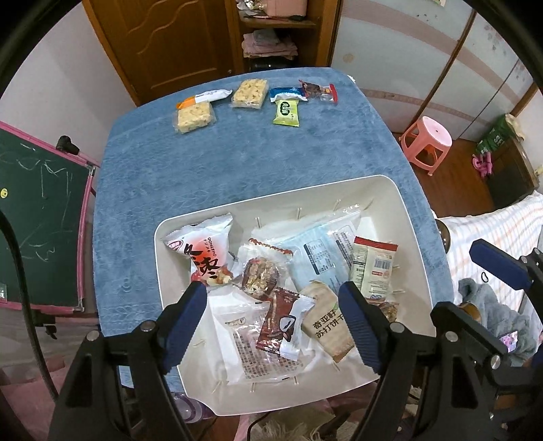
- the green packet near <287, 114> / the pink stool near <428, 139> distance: 108.5 cm
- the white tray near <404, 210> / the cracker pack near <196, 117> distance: 39.7 cm
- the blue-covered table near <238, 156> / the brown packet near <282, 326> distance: 28.3 cm
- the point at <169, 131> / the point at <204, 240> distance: 29.9 cm
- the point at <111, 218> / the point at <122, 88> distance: 146.1 cm
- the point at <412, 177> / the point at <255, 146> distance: 31.7 cm
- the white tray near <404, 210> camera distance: 22.8 cm
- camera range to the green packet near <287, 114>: 36.2 cm
